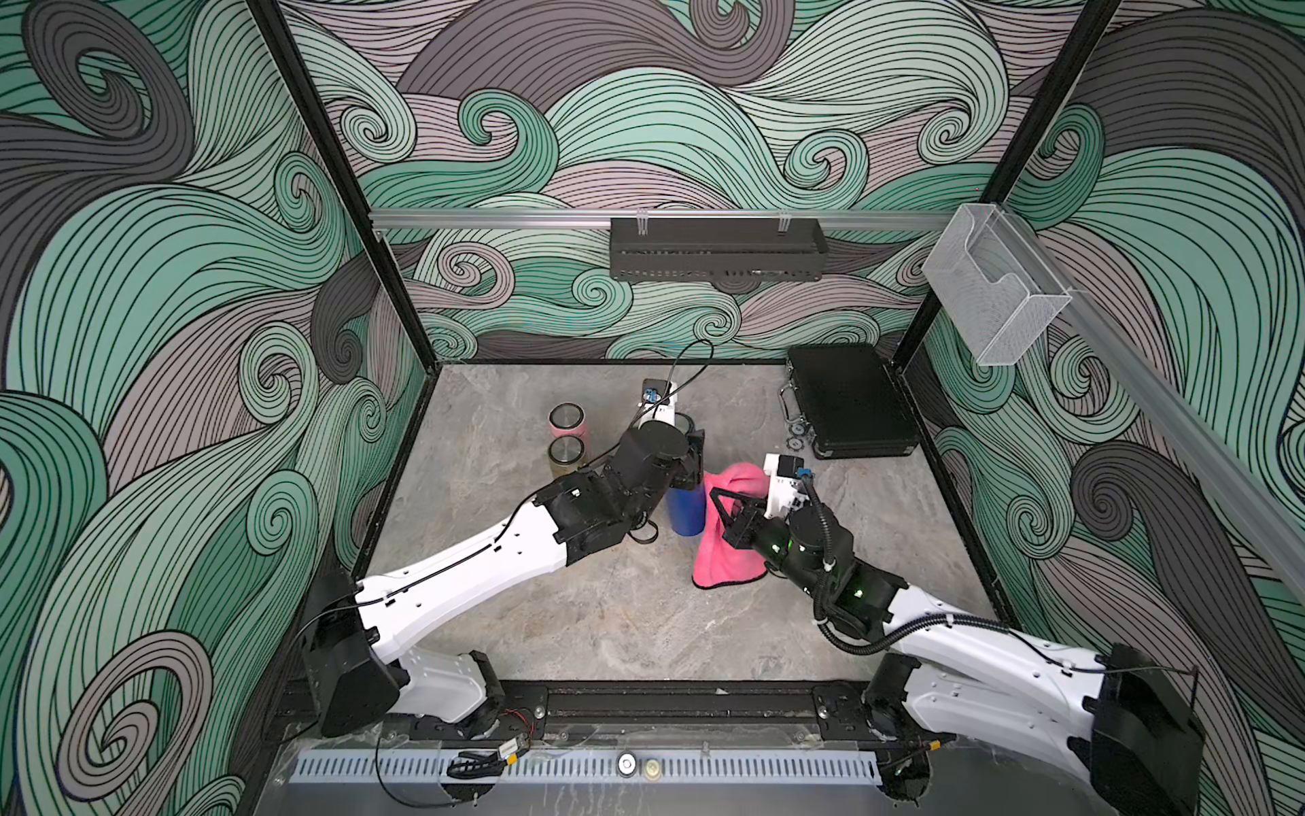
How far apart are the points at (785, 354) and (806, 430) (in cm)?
24.0
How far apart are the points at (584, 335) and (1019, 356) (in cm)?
87.9
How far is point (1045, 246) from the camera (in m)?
0.83
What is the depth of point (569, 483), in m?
0.52
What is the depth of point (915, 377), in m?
1.20
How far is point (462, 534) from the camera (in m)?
0.94
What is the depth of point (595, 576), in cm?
89.0
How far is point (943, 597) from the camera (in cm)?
86.4
